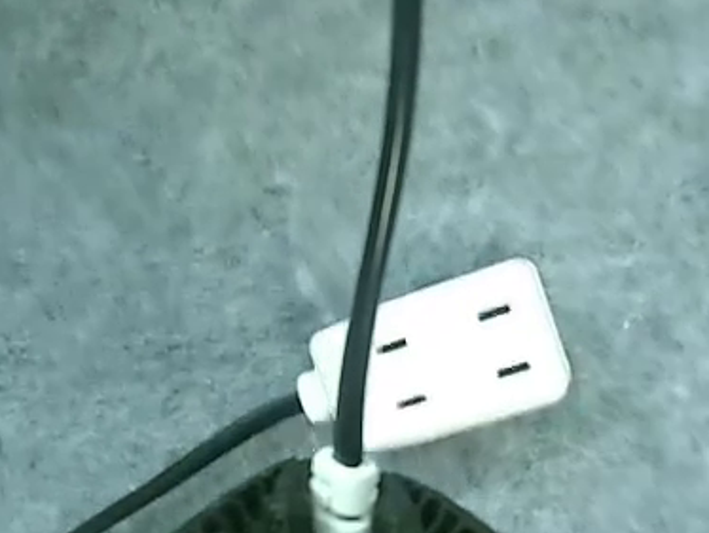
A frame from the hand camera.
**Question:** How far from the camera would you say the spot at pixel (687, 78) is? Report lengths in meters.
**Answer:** Estimated at 0.171 m.

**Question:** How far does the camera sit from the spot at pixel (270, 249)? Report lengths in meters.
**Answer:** Approximately 0.199 m.

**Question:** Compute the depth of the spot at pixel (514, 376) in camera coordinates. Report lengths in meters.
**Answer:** Estimated at 0.165 m.

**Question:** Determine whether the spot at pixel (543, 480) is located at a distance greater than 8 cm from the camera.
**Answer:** yes

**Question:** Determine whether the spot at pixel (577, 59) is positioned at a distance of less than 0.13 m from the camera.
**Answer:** no

